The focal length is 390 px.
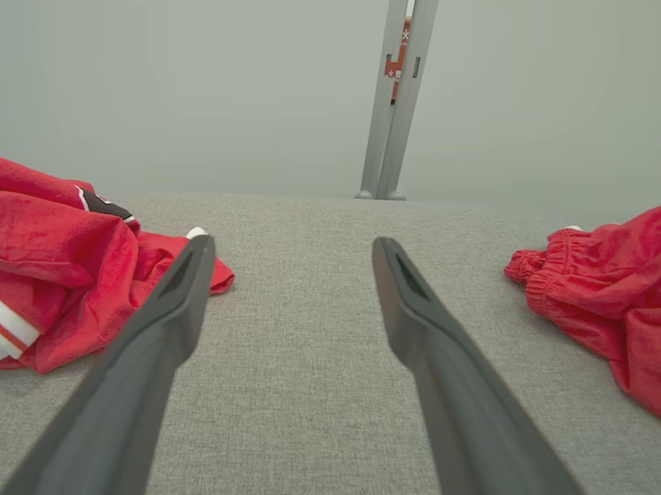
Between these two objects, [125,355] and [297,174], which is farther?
[297,174]

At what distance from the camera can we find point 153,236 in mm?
292

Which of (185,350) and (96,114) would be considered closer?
(185,350)

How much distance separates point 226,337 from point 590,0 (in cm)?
80.2

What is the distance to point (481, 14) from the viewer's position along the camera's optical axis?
648 millimetres

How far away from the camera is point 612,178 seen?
2.802ft

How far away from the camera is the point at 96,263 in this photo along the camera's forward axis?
0.23m

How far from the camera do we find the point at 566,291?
0.898 feet

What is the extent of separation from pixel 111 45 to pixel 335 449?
0.69 m

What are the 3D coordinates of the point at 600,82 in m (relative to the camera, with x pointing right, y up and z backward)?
(0.492, 0.303, -0.737)

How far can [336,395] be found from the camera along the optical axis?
231 millimetres

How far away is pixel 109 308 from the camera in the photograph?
0.703 feet

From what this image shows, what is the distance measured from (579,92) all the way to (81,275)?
859 millimetres

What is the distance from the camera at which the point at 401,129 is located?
0.74m

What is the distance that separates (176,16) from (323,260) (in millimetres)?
520

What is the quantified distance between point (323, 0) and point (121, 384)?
68.8cm

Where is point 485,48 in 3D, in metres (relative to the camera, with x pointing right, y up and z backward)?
(0.267, 0.344, -0.679)

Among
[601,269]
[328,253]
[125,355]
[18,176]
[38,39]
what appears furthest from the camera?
[38,39]

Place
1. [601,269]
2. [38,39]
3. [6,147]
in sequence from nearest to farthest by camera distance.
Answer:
[601,269] → [38,39] → [6,147]

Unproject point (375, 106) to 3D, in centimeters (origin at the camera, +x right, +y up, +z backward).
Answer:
(8.3, 26.0, -70.9)

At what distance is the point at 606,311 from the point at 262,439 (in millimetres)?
230

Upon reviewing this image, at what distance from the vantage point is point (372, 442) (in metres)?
0.21

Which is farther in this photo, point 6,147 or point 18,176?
point 6,147
